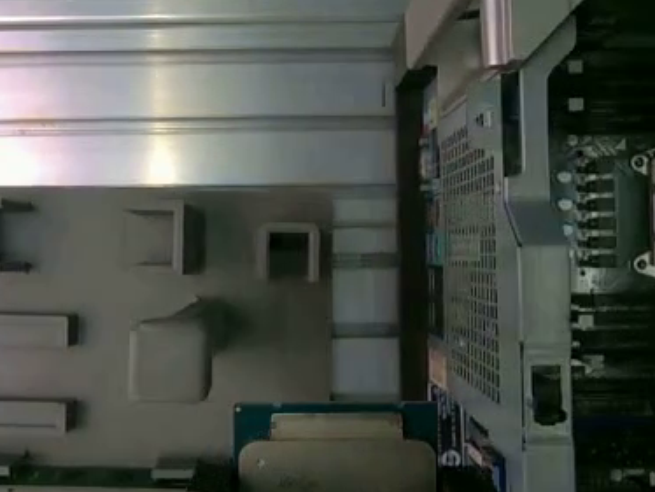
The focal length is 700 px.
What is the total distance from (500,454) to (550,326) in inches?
2.21

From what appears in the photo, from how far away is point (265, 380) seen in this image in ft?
1.279

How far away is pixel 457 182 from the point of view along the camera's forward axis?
31.2 centimetres

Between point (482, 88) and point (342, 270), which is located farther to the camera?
point (342, 270)

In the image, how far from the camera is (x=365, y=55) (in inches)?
15.68

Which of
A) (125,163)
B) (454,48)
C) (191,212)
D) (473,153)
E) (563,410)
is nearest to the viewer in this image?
(563,410)

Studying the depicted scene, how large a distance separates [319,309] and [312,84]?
12.8 centimetres

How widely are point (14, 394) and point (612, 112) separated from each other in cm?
36.6

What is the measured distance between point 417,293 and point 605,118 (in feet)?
0.465

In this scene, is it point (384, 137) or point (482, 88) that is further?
point (384, 137)

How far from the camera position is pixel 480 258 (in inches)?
10.97

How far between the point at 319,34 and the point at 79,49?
13.9cm

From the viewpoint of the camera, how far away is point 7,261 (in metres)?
0.375

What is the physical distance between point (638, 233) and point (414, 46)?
0.167 metres

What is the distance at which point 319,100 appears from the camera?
397 mm

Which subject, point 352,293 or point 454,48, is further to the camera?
point 352,293

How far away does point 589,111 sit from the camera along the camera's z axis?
384mm

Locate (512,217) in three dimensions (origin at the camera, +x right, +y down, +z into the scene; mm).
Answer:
(63, -10, 241)

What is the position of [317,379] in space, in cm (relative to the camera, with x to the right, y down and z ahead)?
(-0.6, 7.5, 39.2)

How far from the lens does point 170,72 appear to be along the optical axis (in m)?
0.392

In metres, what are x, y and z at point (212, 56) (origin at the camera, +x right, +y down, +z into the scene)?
(-0.066, -0.109, 0.393)

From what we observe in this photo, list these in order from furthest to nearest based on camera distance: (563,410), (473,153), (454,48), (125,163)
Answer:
(125,163) > (454,48) > (473,153) > (563,410)

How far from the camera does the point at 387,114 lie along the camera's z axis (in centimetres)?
39.9
